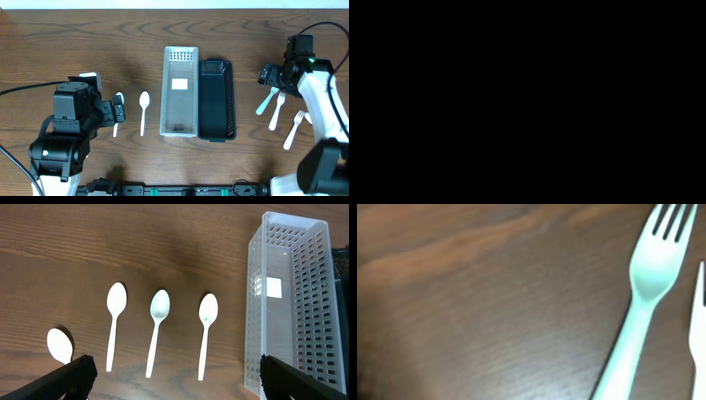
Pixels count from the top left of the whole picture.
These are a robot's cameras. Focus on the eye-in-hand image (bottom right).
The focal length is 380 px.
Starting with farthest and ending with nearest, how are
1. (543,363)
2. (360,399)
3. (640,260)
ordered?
1. (360,399)
2. (543,363)
3. (640,260)

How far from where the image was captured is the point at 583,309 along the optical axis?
20.2 cm

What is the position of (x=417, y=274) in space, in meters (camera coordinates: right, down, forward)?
(-0.059, -0.015, 0.216)

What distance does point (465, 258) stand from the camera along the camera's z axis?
0.689 feet

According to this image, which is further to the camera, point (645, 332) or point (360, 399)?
point (360, 399)

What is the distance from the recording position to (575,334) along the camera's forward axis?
0.20 meters

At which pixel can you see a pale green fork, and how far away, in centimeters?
(637,325), 19.7 centimeters

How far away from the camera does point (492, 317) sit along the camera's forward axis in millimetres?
212

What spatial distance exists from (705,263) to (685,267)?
1.1 centimetres

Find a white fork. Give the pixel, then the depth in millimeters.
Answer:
(704, 384), 195 millimeters

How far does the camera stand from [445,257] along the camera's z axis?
0.696ft

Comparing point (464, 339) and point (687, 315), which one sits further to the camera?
point (464, 339)

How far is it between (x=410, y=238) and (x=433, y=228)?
0.01 meters

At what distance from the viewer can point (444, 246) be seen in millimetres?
211

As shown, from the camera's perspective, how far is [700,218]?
18.3 centimetres

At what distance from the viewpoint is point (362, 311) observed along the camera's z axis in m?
0.23

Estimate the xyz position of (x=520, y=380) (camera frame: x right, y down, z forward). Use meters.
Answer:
(-0.005, 0.044, 0.215)

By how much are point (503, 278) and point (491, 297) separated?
0.040 ft

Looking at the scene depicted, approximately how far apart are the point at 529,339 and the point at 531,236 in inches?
2.17
